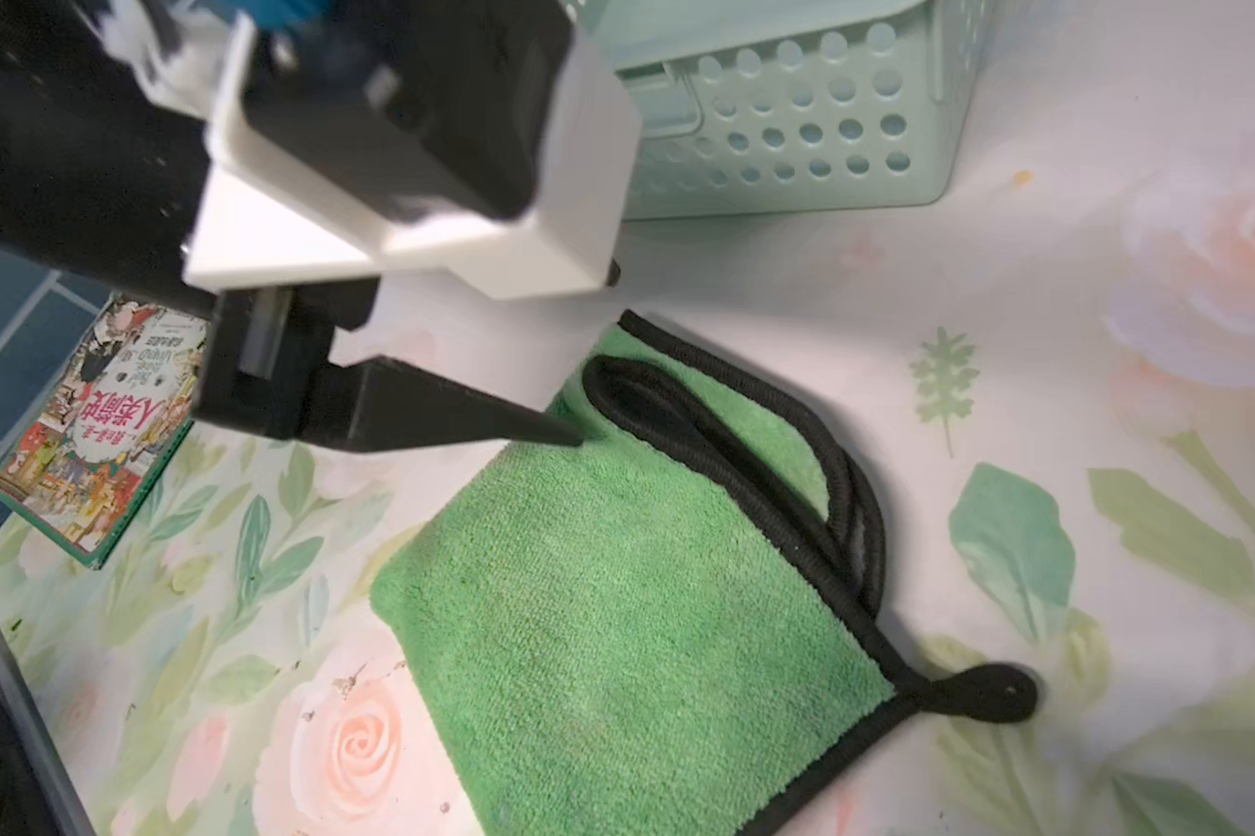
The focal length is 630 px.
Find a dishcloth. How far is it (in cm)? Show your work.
Position in the image: (630, 607)
Edge pixels: (452, 757), (870, 487)
Apparent size = √((870 - 452)² + (757 - 487)²) = 498 px
True size ≈ 15.9 cm
Distance from the camera = focal length × true size / apparent size = 630 × 15.9 / 498 = 20.1 cm
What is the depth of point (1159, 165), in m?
0.218
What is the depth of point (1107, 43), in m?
0.245
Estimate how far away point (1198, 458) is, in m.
0.180
